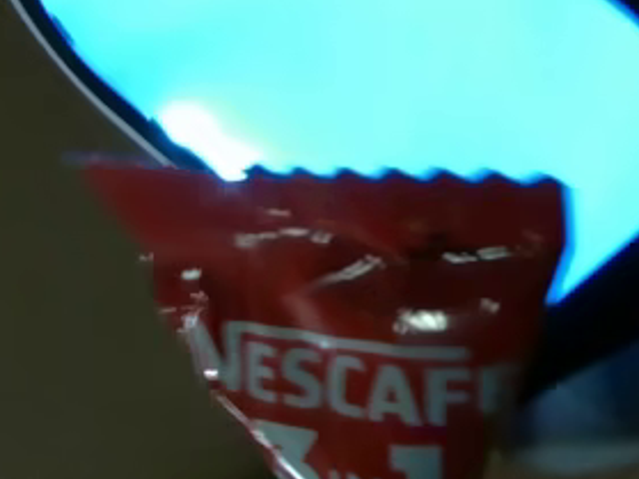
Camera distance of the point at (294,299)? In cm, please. About 7.5cm.
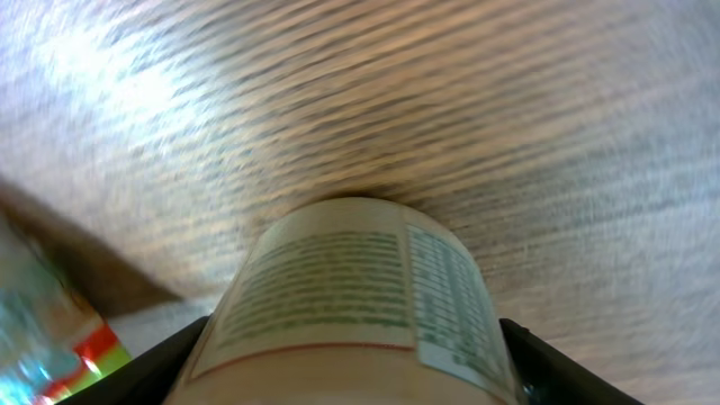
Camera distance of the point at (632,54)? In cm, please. About 7.5cm.
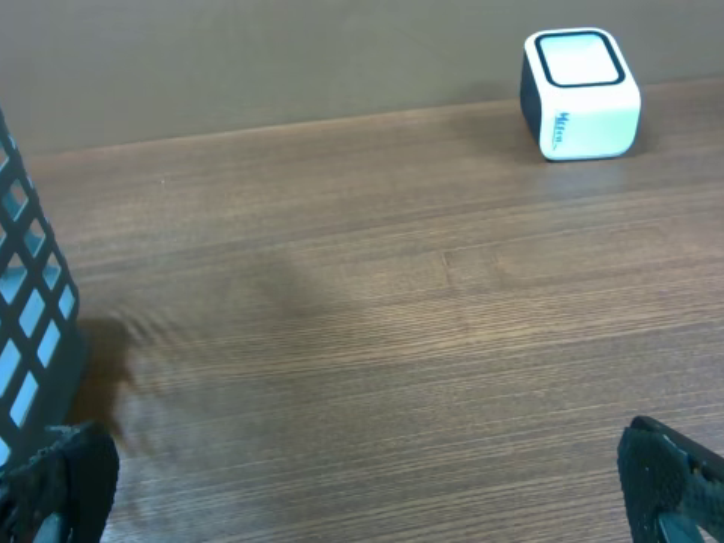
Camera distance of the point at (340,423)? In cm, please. About 26.7cm.
